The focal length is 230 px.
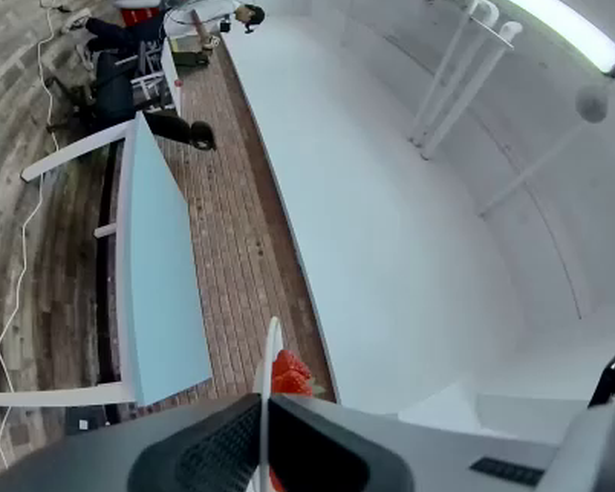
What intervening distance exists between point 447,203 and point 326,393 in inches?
66.80

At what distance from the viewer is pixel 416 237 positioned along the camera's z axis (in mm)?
1601

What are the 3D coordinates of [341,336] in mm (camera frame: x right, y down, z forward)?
(199, 489, 1202)

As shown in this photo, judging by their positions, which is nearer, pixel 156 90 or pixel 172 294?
pixel 172 294

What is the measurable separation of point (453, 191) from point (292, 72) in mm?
2042

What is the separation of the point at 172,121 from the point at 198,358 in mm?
1361

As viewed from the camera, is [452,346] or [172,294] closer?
[172,294]

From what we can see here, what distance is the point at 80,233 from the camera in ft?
3.569

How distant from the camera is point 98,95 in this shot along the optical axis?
97.2cm

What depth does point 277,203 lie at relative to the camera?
167.2cm

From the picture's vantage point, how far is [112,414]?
0.857 meters

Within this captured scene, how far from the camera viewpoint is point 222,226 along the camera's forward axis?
151.3 centimetres

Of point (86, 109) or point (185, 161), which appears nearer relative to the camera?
point (86, 109)

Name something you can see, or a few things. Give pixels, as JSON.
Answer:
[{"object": "strawberry", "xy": [292, 376]}, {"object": "plate", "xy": [266, 486]}]

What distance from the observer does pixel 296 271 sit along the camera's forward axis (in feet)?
4.820

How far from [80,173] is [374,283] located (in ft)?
7.087

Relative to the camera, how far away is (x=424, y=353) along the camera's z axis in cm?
123.5

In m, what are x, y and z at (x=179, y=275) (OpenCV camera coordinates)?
(-0.613, 0.132, 0.995)
